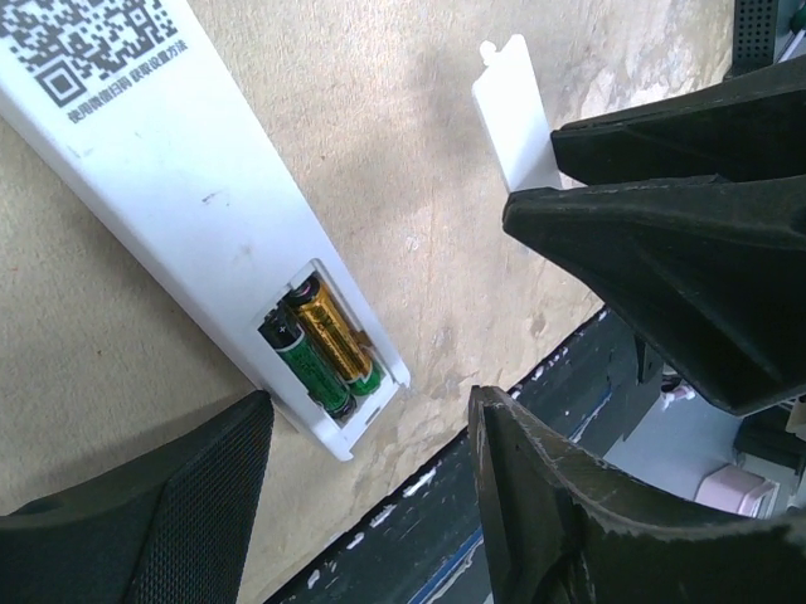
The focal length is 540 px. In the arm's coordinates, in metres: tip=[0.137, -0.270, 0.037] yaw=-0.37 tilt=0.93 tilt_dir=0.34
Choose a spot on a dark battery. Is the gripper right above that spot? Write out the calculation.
Dark battery: pixel (292, 345)
Going straight down, the gripper lands at: (353, 384)
Gap right in the picture ≈ -0.020 m
Gap up in the picture ≈ 0.017 m
Picture right, in the arm's axes = (cos(yaw), sin(yaw)) = (cos(-0.37), sin(-0.37)) = (0.932, -0.362)
Picture up, in the arm's axes = (-sin(yaw), cos(yaw)) = (0.362, 0.932)
Move = gap right × picture right + gap up × picture up = -0.020 × (0.932, -0.362) + 0.017 × (0.362, 0.932) = (-0.012, 0.023) m
Goal = tip + move = (0.137, -0.270) + (-0.012, 0.023) = (0.125, -0.247) m
Distance to move = √((-0.012)² + 0.023²) = 0.026 m
Lined up (within 0.02 m)? 0.026 ≥ 0.02, so no
